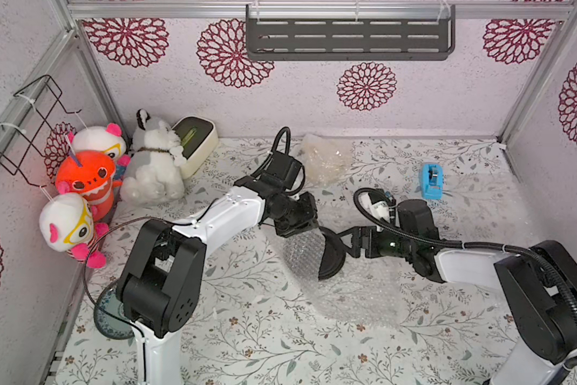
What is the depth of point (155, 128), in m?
1.023
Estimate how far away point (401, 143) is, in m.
1.245
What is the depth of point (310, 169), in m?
1.118
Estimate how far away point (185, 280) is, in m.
0.504
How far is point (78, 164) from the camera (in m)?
0.884
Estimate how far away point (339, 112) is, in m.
1.225
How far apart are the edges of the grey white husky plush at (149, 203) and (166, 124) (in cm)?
20.8
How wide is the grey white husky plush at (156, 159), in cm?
13.2
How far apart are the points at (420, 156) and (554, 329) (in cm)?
77.2
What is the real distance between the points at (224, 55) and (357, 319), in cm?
73.6
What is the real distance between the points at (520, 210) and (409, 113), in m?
0.409
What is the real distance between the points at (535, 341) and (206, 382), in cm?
60.4
